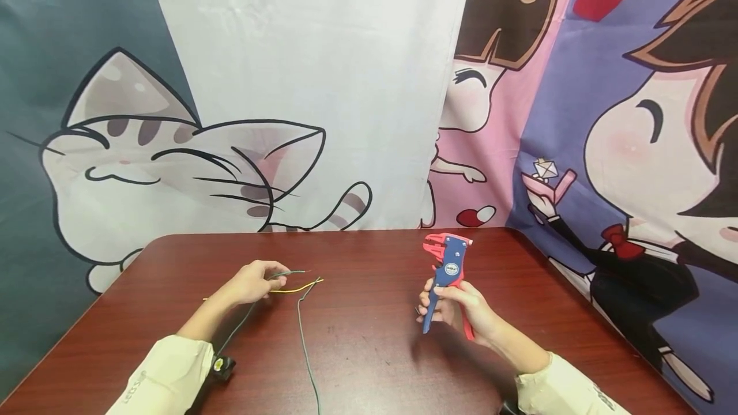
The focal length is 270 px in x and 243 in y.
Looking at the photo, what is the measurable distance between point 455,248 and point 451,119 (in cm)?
33.4

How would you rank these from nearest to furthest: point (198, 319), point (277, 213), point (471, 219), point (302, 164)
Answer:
point (198, 319) → point (302, 164) → point (277, 213) → point (471, 219)

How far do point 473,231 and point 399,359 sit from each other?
1.545ft

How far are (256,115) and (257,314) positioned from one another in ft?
1.431

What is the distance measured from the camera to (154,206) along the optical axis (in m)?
0.625

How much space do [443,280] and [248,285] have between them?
30.9cm

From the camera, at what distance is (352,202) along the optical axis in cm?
69.9

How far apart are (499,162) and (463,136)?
12.4cm

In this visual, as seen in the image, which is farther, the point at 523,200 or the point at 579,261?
the point at 523,200

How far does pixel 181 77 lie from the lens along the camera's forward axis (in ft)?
1.596

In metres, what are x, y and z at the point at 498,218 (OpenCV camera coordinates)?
(0.379, 0.034, 0.796)

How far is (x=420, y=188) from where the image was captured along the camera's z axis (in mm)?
693

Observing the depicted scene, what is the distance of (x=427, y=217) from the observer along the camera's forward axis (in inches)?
29.81

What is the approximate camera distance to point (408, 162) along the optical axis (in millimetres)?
643

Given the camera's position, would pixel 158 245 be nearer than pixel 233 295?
No

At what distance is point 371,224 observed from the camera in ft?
2.478

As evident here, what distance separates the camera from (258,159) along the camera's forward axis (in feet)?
1.968

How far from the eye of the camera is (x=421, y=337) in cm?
49.1

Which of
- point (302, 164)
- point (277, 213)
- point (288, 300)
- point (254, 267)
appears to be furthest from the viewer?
point (277, 213)

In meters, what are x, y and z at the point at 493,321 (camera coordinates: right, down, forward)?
(0.169, 0.174, 0.371)

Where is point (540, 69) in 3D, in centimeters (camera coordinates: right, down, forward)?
(34.7, -31.4, 54.9)

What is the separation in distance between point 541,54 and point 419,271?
0.552m

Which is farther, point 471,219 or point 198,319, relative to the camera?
point 471,219
